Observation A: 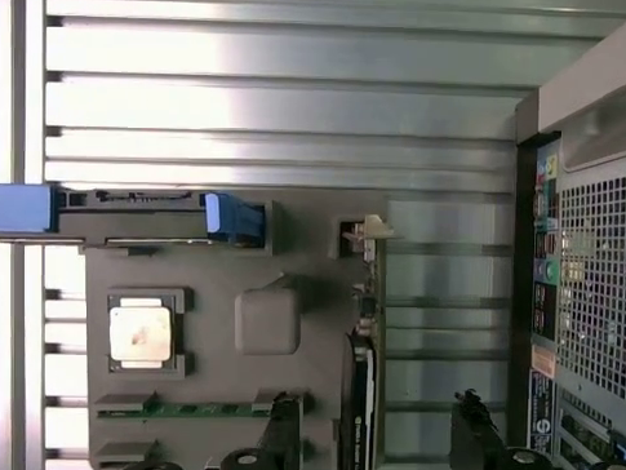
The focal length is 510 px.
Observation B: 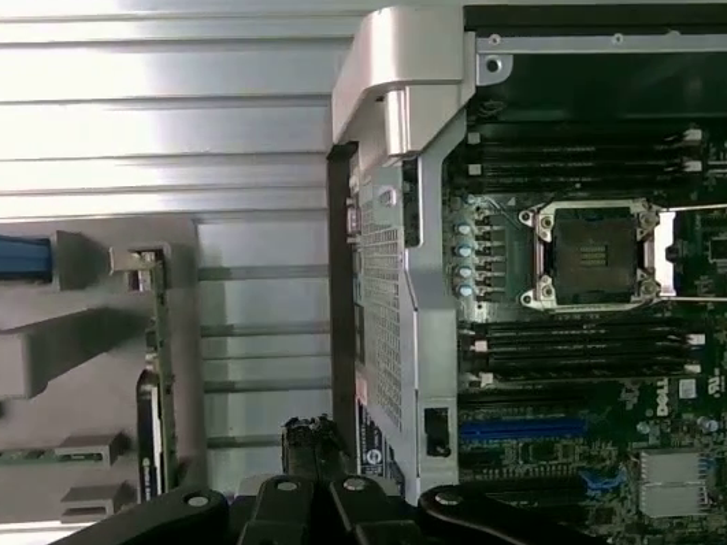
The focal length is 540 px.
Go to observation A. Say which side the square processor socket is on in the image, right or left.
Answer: left
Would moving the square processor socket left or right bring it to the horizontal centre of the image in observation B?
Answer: left
